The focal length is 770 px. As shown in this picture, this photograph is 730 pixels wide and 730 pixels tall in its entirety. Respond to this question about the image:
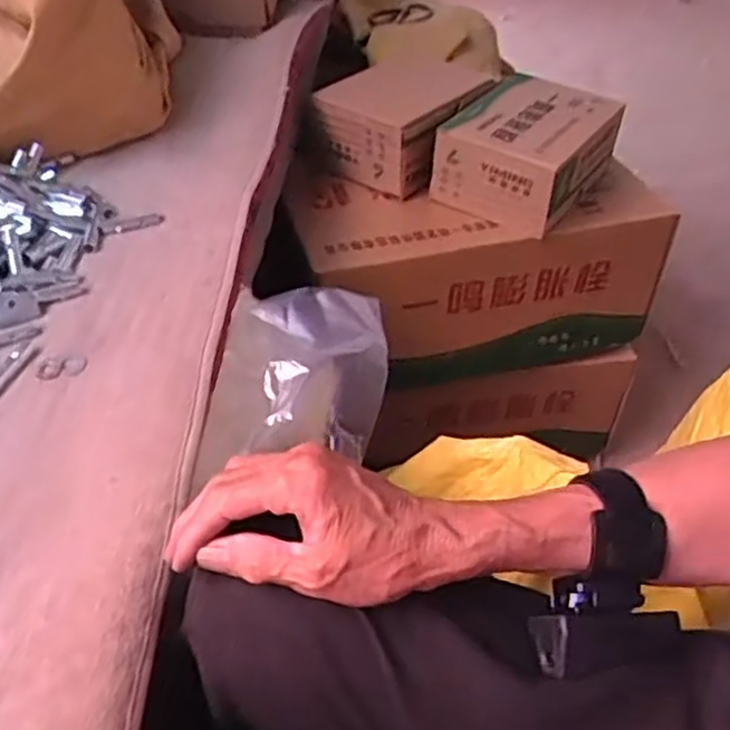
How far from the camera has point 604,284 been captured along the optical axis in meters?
0.806

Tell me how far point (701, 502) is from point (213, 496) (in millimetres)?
230

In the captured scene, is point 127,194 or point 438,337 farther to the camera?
point 438,337

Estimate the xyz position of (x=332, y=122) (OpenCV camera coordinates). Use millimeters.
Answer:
(-33, -246, 782)

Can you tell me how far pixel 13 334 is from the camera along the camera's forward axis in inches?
19.72

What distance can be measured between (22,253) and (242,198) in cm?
17.1

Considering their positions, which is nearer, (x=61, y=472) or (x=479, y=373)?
(x=61, y=472)

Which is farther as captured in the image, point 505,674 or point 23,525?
point 23,525

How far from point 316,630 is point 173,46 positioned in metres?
0.600

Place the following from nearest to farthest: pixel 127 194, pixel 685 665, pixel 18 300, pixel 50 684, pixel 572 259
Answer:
pixel 50 684, pixel 685 665, pixel 18 300, pixel 127 194, pixel 572 259

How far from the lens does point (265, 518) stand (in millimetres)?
358

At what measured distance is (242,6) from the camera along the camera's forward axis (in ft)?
2.642

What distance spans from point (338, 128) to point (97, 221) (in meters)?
0.288

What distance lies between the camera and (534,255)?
2.471 feet

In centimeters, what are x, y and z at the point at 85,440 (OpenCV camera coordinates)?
(-16.2, 4.4, 44.7)

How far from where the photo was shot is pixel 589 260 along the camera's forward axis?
2.561 ft

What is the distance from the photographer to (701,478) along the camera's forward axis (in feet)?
1.227

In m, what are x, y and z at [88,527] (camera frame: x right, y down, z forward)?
(-0.146, 0.086, 0.407)

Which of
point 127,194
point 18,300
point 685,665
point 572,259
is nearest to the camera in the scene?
point 685,665

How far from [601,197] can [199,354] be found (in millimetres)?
484

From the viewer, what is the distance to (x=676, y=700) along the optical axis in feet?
1.230

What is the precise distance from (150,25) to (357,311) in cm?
41.0

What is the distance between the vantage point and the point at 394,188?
0.785 m
